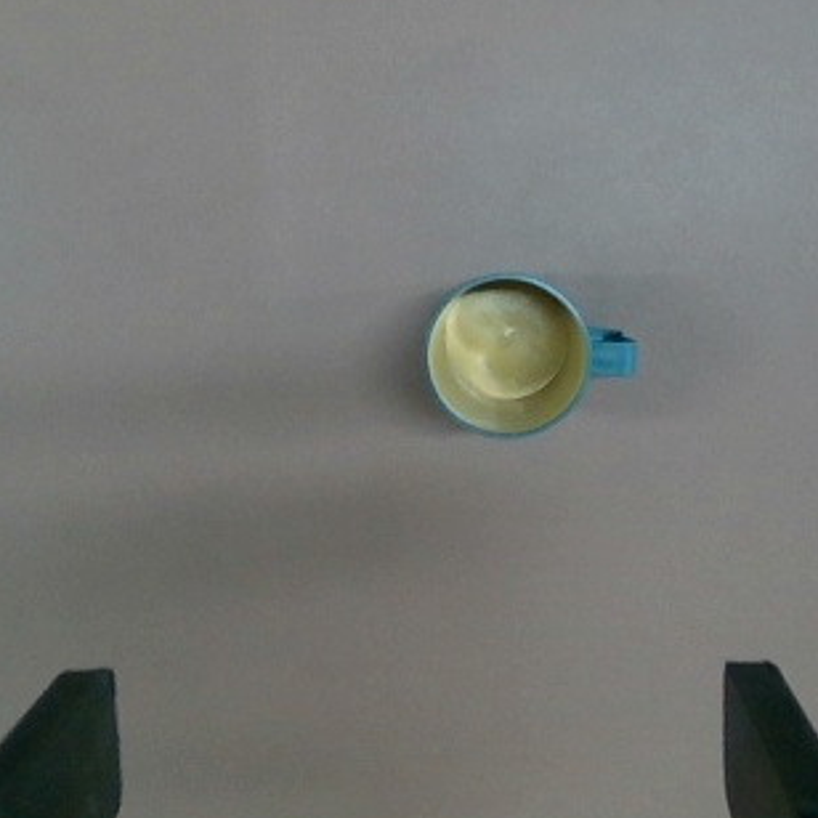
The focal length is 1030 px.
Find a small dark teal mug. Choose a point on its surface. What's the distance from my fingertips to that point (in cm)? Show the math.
Where the fingertips would meet: at (422, 683), depth ~ 16.4 cm
Small dark teal mug: at (508, 357), depth ~ 59.9 cm
Forward = object depth - fingertip depth = 59.9 - 16.4 = 43.5 cm
Right of the fingertips ~ 2.2 cm
Down from the fingertips ~ -3.2 cm
Total distance = sqrt(forward**2 + right**2 + down**2) = sqrt(43.5**2 + 2.2**2 + (-3.2)**2) = 43.7 cm
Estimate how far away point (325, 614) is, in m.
0.615
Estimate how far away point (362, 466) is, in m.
0.608
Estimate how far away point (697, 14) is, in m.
0.588
